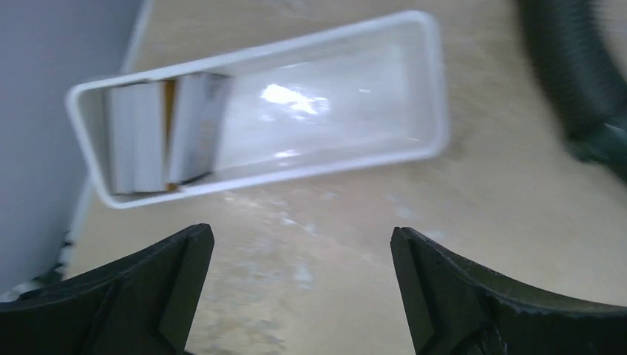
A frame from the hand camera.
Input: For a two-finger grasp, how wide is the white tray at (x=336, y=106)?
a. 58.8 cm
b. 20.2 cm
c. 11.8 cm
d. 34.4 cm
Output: c.
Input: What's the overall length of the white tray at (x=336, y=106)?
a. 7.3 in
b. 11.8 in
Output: b.
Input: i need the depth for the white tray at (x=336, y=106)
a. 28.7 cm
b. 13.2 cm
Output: a.
